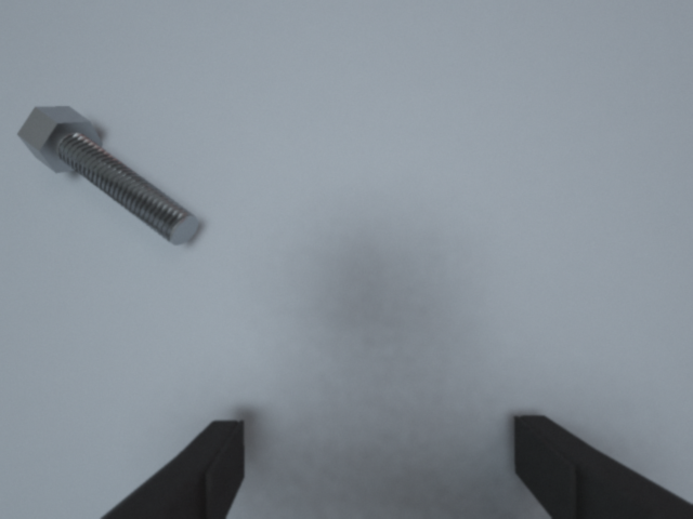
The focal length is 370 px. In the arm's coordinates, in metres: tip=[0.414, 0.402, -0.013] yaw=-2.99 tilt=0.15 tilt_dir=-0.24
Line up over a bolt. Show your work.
Bolt: at (77, 149)
Spot straight below the gripper: (381, 432)
Gap right in the image: about -0.097 m
Gap up in the image: about 0.092 m
Image right, in the arm's axes = (cos(yaw), sin(yaw)) = (cos(-2.99), sin(-2.99)) = (-0.989, -0.151)
Image up, in the arm's axes = (-sin(yaw), cos(yaw)) = (0.151, -0.989)
Move = gap right * image right + gap up * image up = -0.097 * (-0.989, -0.151) + 0.092 * (0.151, -0.989) = (0.110, -0.076) m
Goal = tip + move = (0.414, 0.402) + (0.110, -0.076) = (0.524, 0.326) m
Distance to move = sqrt(0.110^2 + (-0.076)^2) = 0.134 m
Lined up before the move (within 0.02 m)? 0.134 >= 0.02, so no
